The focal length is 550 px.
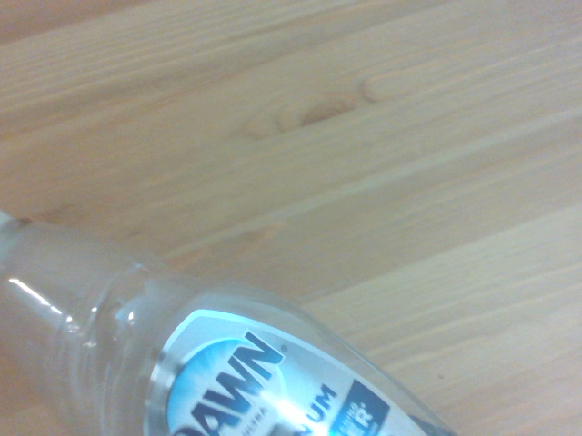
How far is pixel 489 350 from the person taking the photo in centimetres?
28.3

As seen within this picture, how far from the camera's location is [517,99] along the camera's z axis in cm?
32.4

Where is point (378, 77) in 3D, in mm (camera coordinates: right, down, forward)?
(53, -87, 325)

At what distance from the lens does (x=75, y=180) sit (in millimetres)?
300

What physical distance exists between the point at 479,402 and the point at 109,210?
8.44 inches

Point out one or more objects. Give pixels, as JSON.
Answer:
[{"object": "label", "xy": [272, 387]}]

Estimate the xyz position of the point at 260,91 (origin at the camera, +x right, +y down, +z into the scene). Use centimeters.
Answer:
(-1.6, -7.8, 32.0)

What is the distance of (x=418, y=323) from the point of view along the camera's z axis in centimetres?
28.5

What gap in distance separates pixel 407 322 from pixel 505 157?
0.365 feet

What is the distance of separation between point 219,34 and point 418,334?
0.207 meters

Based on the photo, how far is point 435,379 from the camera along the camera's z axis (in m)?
0.277

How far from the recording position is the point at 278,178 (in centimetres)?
30.5

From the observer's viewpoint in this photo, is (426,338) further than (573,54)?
No

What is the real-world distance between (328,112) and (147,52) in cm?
11.2

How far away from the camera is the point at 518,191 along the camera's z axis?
308 millimetres

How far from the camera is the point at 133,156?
1.002 feet
